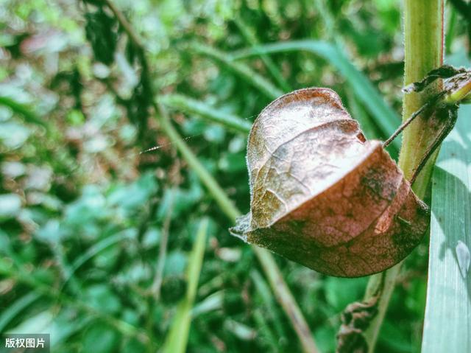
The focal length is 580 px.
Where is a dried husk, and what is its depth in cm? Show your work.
Location: (326, 189)
Edges: (260, 114), (392, 264)
Size in the image = √((392 − 260)² + (264 − 114)²) = 200 px
Actual size ≈ 2.6 cm
Depth = focal length × actual size / size in the image = 580 × 2.6 / 200 = 7.5 cm
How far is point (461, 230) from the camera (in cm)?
7.7
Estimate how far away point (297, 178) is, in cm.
7.5
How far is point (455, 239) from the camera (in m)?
0.08
